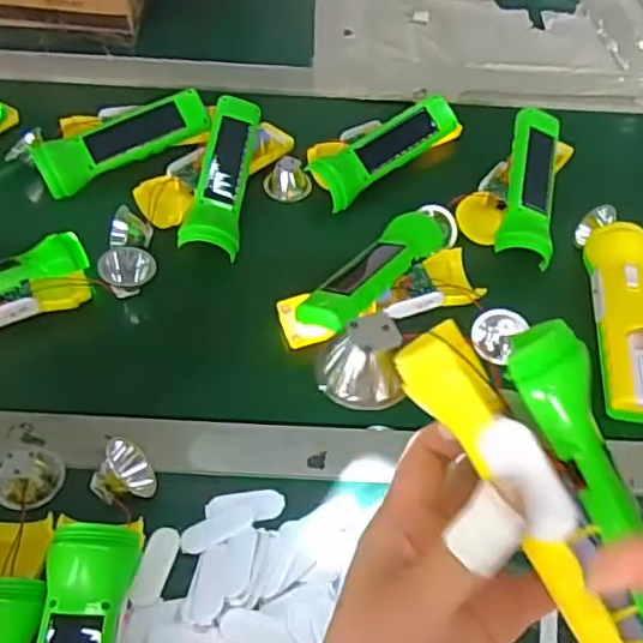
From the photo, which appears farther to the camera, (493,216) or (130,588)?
(493,216)

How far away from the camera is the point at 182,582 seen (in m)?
0.410

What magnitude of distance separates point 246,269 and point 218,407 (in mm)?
129

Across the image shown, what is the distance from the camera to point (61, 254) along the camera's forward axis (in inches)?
21.26

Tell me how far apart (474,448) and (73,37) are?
2.326 feet

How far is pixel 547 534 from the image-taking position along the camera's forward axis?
247 millimetres

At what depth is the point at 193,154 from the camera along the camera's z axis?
625mm

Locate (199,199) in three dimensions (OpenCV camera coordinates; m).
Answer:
(-0.105, -0.105, 0.582)

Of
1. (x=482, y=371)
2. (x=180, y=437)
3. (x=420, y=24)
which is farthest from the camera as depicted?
(x=420, y=24)

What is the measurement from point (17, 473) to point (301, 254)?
0.324m

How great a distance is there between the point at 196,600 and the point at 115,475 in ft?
0.298

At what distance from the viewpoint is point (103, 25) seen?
74.6 cm

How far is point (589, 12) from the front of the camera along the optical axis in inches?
33.40

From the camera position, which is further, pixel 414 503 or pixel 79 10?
pixel 79 10

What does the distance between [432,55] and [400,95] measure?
0.087 metres

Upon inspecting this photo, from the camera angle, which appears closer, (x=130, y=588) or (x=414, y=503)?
(x=414, y=503)

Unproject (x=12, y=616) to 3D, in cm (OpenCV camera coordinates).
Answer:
(-16.5, 15.8, 36.3)

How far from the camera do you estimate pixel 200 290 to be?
61.0 cm

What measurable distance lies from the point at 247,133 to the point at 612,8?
0.544 meters

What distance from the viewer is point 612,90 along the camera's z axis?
0.765m

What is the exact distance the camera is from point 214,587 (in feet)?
1.329

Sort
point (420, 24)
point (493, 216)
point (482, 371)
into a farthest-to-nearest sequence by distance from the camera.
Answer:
1. point (420, 24)
2. point (493, 216)
3. point (482, 371)

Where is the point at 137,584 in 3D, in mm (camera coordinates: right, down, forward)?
(-109, 156, 403)
